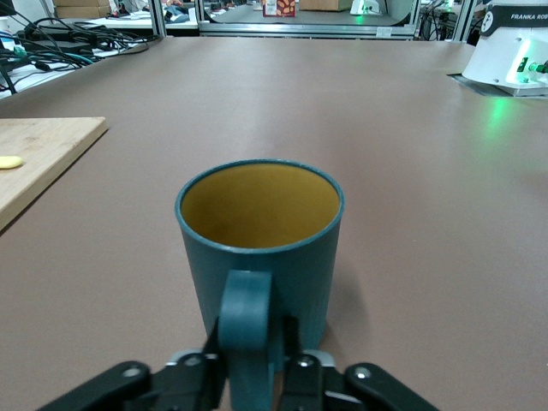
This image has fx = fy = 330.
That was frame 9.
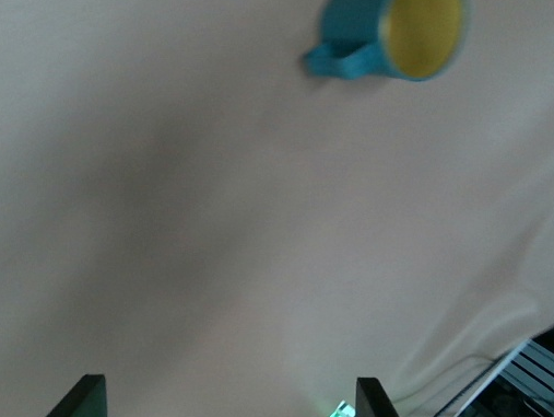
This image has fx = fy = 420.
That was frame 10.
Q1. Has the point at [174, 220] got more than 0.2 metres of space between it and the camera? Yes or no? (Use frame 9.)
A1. yes

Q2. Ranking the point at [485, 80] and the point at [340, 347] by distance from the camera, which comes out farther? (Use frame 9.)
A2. The point at [485, 80] is deeper.

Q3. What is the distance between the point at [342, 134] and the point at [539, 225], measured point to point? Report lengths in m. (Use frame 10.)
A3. Just about 0.391 metres.

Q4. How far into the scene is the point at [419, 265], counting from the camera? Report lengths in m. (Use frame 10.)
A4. About 0.546 metres.

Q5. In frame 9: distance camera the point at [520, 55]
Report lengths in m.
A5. Estimated at 0.631 metres.

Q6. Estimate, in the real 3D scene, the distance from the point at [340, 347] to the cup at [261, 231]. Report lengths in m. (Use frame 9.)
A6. Roughly 0.083 metres in a straight line.

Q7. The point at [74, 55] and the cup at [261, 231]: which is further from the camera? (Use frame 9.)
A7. The point at [74, 55] lies farther out.

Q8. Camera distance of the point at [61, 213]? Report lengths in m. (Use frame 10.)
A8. About 0.338 metres from the camera.

